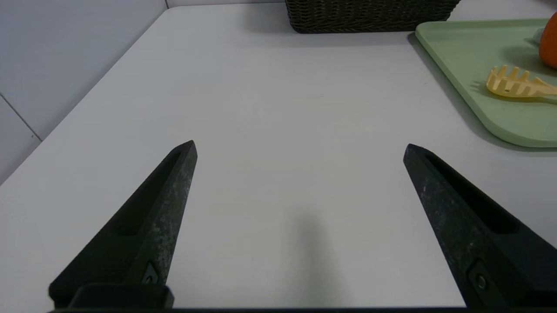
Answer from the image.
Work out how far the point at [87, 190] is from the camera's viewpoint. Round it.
23 cm
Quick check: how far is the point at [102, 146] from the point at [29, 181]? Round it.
6 cm
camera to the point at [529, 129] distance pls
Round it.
25 cm
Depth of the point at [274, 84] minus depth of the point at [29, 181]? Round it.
9 cm
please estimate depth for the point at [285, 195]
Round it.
21 cm
